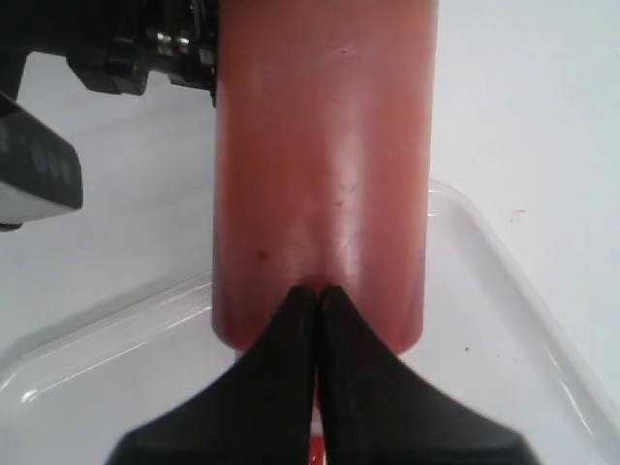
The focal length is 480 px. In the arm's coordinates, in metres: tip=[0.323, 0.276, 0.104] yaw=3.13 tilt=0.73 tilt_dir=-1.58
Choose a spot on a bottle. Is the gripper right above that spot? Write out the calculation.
Bottle: at (325, 79)
Where the gripper would land: (308, 372)
Gap right in the picture ≈ 0.001 m
Gap up in the picture ≈ 0.062 m
Picture right, in the arm's axes = (cos(yaw), sin(yaw)) = (cos(3.13), sin(3.13)) = (-1.000, 0.012)
Picture up, in the arm's axes = (-sin(yaw), cos(yaw)) = (-0.012, -1.000)
Move = gap right × picture right + gap up × picture up = 0.001 × (-1.000, 0.012) + 0.062 × (-0.012, -1.000) = (-0.002, -0.062) m
Goal = tip + move = (0.323, 0.276) + (-0.002, -0.062) = (0.321, 0.214) m
Length of the move = √((-0.002)² + (-0.062)²) = 0.062 m
Lined up (within 0.02 m)? 0.062 ≥ 0.02, so no
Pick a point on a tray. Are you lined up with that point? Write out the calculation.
Tray: at (491, 348)
Where the gripper would land: (308, 372)
Gap right in the picture ≈ 0.088 m
Gap up in the picture ≈ 0.012 m
Picture right, in the arm's axes = (cos(yaw), sin(yaw)) = (cos(3.13), sin(3.13)) = (-1.000, 0.012)
Picture up, in the arm's axes = (-sin(yaw), cos(yaw)) = (-0.012, -1.000)
Move = gap right × picture right + gap up × picture up = 0.088 × (-1.000, 0.012) + 0.012 × (-0.012, -1.000) = (-0.088, -0.011) m
Goal = tip + move = (0.323, 0.276) + (-0.088, -0.011) = (0.235, 0.265) m
Length of the move = √((-0.088)² + (-0.011)²) = 0.089 m
Lined up (within 0.02 m)? 0.089 ≥ 0.02, so no
